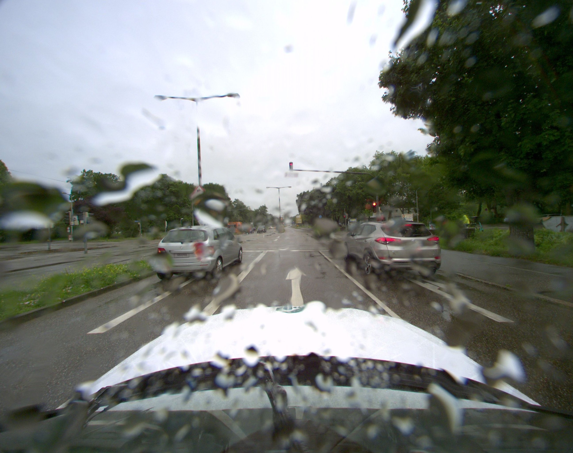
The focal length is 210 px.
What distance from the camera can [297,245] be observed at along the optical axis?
16.0m

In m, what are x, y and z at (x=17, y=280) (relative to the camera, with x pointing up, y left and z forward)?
(-1.22, 6.07, 4.76)

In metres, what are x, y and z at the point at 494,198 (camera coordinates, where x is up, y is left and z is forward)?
(1.17, -9.13, 9.59)

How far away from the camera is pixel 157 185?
56556 millimetres

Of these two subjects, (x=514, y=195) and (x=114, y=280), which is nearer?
(x=114, y=280)

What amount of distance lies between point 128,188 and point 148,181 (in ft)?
69.3

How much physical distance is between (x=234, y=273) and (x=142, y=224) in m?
49.8

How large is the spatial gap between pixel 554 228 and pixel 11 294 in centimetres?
2520

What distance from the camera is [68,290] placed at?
15.6 feet

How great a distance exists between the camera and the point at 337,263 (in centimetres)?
860

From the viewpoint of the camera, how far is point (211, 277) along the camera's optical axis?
6.06m

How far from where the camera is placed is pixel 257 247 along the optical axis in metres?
15.4

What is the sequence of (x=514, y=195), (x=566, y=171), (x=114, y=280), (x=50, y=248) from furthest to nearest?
(x=50, y=248)
(x=514, y=195)
(x=566, y=171)
(x=114, y=280)

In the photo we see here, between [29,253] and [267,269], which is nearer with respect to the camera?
[267,269]

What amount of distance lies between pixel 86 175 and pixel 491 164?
89.3 meters

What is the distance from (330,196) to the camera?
2127 inches

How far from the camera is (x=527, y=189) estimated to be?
784cm

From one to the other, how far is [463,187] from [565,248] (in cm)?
658

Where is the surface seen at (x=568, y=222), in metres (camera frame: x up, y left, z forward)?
(0.19, -17.25, 13.29)

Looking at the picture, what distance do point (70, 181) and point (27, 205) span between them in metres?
21.2

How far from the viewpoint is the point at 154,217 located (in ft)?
186

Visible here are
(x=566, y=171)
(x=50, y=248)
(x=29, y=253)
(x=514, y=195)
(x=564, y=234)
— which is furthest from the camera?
(x=50, y=248)

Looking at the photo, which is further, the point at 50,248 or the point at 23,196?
the point at 23,196
